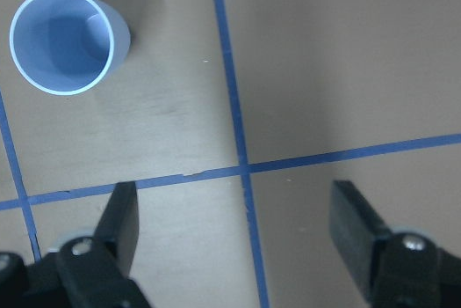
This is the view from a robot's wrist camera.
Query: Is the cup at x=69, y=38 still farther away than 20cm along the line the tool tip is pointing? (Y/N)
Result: Y
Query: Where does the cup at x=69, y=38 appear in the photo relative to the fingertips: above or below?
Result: above
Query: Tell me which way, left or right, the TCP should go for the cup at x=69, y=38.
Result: left
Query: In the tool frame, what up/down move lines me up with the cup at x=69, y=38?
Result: up: 4.4cm
